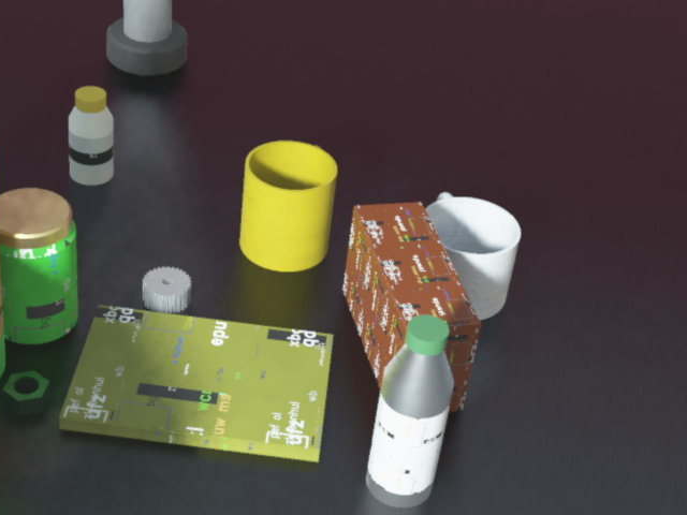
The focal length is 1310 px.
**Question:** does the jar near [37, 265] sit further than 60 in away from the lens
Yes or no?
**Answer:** no

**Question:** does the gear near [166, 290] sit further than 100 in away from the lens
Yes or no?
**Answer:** no

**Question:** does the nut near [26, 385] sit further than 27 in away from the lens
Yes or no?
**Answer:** yes

